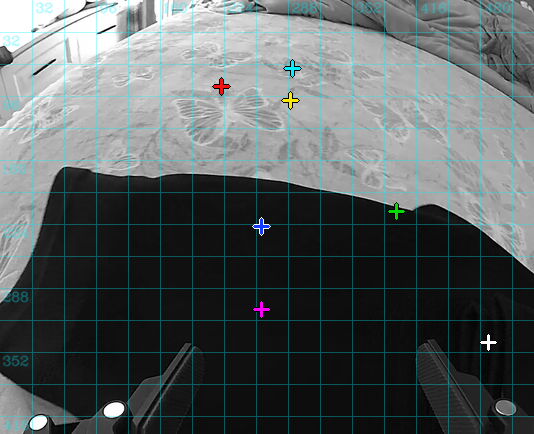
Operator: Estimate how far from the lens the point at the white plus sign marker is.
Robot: Approx. 17 cm.
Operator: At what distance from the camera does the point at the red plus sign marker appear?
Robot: Approx. 38 cm.
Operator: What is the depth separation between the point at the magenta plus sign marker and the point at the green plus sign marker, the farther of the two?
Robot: Approx. 5 cm.
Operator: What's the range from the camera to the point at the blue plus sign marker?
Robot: Approx. 22 cm.
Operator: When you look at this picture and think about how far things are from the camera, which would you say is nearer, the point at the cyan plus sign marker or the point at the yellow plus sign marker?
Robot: The point at the yellow plus sign marker.
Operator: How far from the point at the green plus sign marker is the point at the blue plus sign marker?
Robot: Approx. 11 cm.
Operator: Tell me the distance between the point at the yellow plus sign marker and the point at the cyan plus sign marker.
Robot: Approx. 12 cm.
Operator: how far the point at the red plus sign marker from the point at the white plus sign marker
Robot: Approx. 41 cm.
